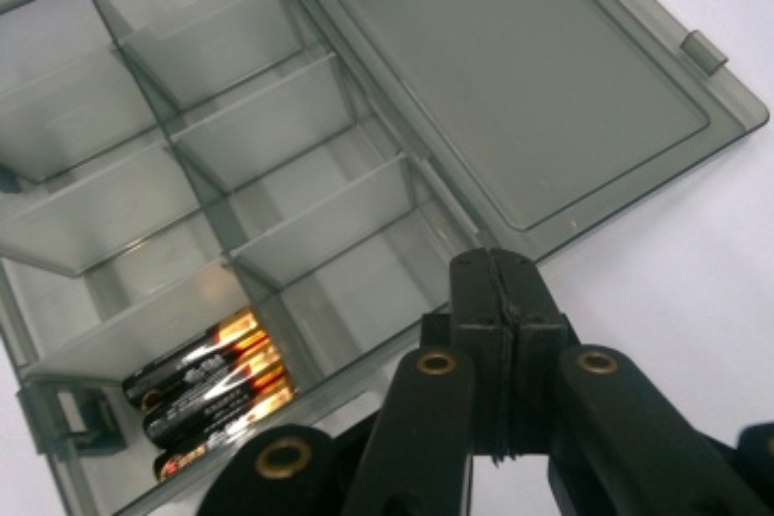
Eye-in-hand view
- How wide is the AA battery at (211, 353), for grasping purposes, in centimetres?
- 1.3 centimetres
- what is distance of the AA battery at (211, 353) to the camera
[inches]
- 6.3 inches
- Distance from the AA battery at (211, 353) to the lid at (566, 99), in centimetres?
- 17.4 centimetres
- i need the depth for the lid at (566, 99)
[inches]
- 8.1 inches
